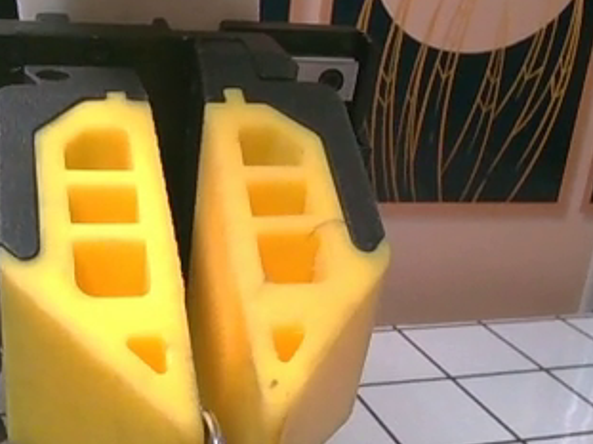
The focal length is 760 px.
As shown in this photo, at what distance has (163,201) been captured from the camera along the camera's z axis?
114mm

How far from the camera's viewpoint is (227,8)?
16.5cm

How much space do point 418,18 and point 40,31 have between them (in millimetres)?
687

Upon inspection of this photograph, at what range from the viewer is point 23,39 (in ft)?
0.45

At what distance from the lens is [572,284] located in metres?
0.96

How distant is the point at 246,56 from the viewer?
144 mm

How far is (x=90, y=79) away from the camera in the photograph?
0.437 feet

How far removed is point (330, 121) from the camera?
0.14 metres

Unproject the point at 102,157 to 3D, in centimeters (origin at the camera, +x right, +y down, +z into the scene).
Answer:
(-3.2, -1.1, 12.1)

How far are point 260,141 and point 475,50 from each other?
2.403 feet

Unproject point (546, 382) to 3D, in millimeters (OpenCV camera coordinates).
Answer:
(224, 146, 711)

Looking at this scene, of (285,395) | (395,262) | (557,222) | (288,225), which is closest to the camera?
(285,395)

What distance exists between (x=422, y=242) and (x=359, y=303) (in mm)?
761

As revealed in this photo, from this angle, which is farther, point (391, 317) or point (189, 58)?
point (391, 317)

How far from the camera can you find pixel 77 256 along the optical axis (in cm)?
10.3

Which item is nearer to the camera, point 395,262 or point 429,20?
point 429,20

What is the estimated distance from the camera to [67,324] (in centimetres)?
9.5

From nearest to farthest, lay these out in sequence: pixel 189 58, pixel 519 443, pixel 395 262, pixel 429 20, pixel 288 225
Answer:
pixel 288 225 < pixel 189 58 < pixel 519 443 < pixel 429 20 < pixel 395 262

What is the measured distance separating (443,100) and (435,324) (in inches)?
9.27

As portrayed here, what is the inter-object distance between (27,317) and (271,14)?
0.66m

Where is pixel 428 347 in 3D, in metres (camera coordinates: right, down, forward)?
(0.126, 0.123, 0.752)

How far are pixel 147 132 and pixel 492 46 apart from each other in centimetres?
75.6

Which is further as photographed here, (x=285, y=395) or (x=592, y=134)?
(x=592, y=134)
